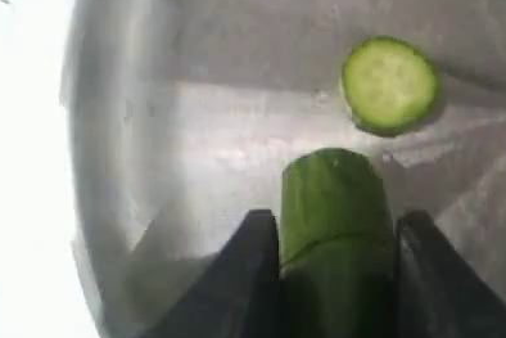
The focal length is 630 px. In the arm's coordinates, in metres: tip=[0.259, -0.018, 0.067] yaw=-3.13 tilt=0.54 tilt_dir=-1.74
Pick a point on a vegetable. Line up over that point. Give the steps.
Vegetable: at (335, 258)
Where the gripper would land: (338, 257)
Offset right in the image ≈ -0.003 m
Offset up in the image ≈ 0.001 m
Image right, in the arm's axes = (cos(yaw), sin(yaw)) = (cos(-3.13), sin(-3.13)) = (-1.000, -0.012)
Image up, in the arm's axes = (-sin(yaw), cos(yaw)) = (0.012, -1.000)
Move = offset right × image right + offset up × image up = -0.003 × (-1.000, -0.012) + 0.001 × (0.012, -1.000) = (0.003, -0.001) m
New position = tip + move = (0.259, -0.018) + (0.003, -0.001) = (0.262, -0.019) m
Distance to move = √(0.003² + (-0.001)²) = 0.003 m
Lined up before moving (within 0.02 m)? 0.003 < 0.02, so yes
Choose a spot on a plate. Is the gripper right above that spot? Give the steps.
Plate: at (177, 1)
Where the gripper would land: (338, 257)
Offset right in the image ≈ -0.039 m
Offset up in the image ≈ 0.066 m
Image right, in the arm's axes = (cos(yaw), sin(yaw)) = (cos(-3.13), sin(-3.13)) = (-1.000, -0.012)
Image up, in the arm's axes = (-sin(yaw), cos(yaw)) = (0.012, -1.000)
Move = offset right × image right + offset up × image up = -0.039 × (-1.000, -0.012) + 0.066 × (0.012, -1.000) = (0.040, -0.066) m
New position = tip + move = (0.259, -0.018) + (0.040, -0.066) = (0.299, -0.084) m
Distance to move = √(0.040² + (-0.066)²) = 0.077 m
Lined up (within 0.02 m)? 0.077 ≥ 0.02, so no
